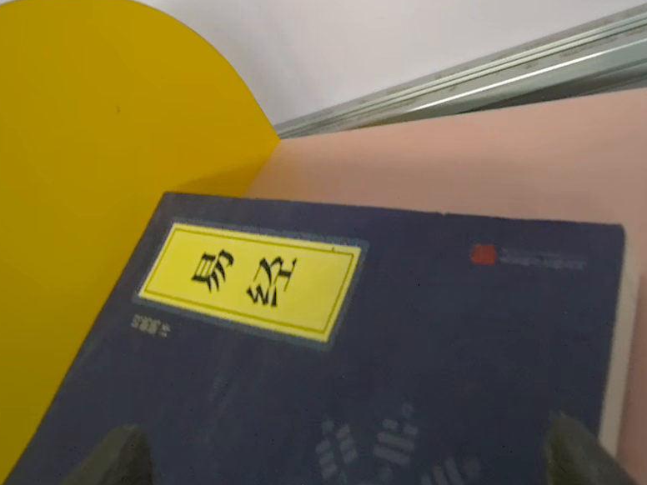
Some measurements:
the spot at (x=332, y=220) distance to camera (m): 0.18
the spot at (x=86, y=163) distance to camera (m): 0.23
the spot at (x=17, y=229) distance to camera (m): 0.21
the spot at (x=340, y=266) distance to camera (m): 0.17
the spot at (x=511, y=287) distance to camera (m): 0.14
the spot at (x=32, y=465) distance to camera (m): 0.21
